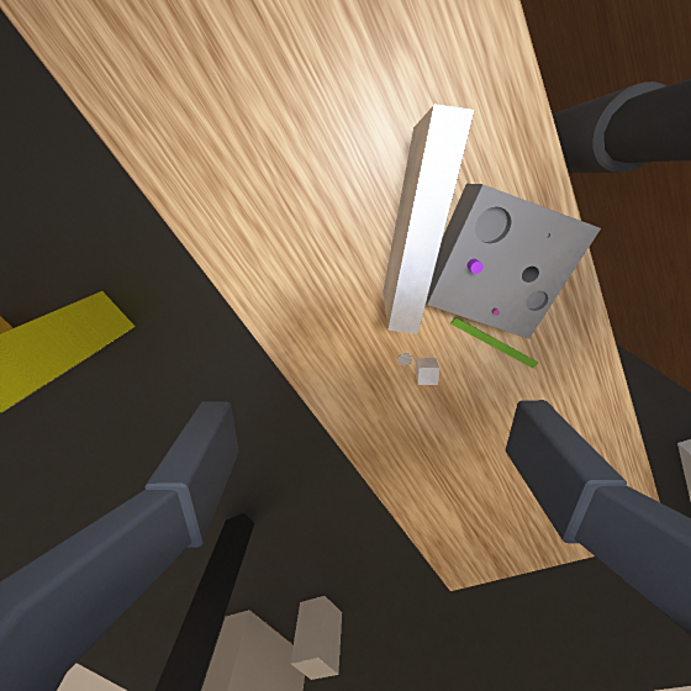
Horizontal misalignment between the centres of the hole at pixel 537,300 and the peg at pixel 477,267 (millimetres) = 101
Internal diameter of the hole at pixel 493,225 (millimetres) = 42
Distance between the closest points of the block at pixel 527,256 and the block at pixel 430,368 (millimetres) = 101
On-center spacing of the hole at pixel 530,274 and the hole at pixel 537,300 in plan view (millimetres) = 39
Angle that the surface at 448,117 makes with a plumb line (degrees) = 90
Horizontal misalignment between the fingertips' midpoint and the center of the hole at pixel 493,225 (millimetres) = 148
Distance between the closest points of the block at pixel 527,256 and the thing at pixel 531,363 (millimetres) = 23
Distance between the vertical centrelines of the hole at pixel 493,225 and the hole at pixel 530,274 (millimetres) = 82
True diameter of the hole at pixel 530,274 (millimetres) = 21
